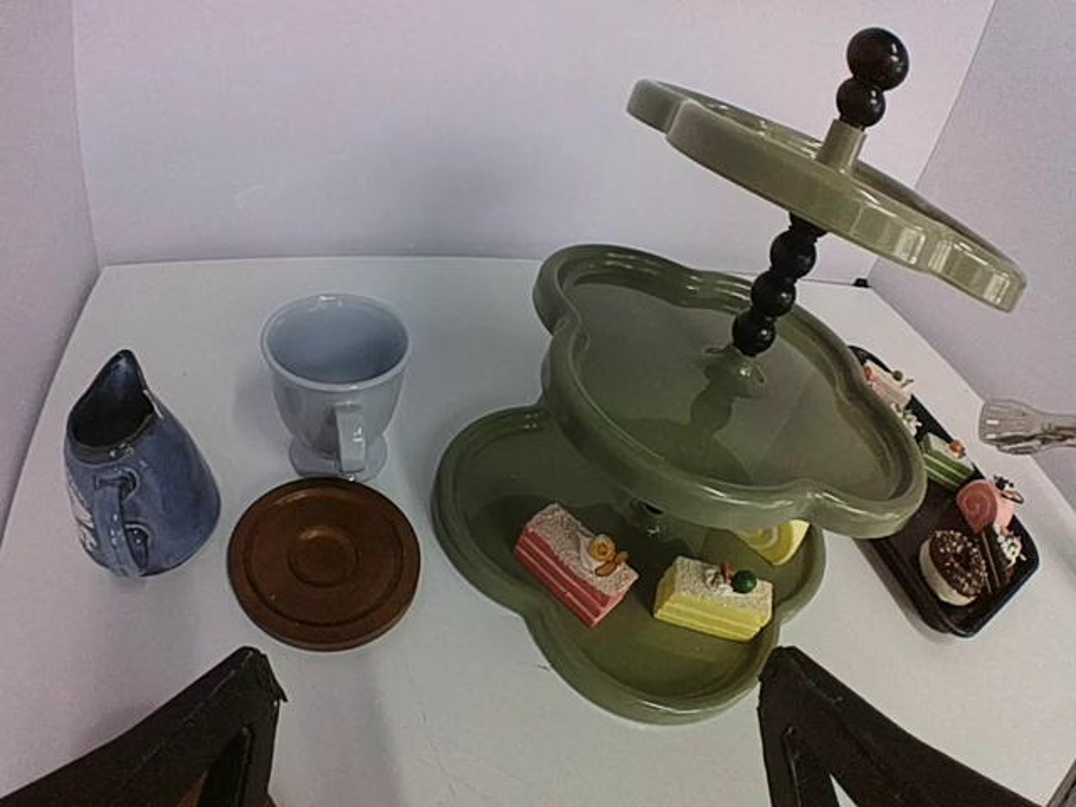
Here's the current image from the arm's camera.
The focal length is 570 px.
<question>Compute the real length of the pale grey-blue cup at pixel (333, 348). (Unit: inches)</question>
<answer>4.5 inches</answer>
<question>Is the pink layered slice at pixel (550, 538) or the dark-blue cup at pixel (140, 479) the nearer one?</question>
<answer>the dark-blue cup</answer>
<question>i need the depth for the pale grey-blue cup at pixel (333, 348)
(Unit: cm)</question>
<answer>33.9 centimeters</answer>
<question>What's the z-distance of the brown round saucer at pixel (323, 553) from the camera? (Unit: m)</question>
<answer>0.301 meters</answer>
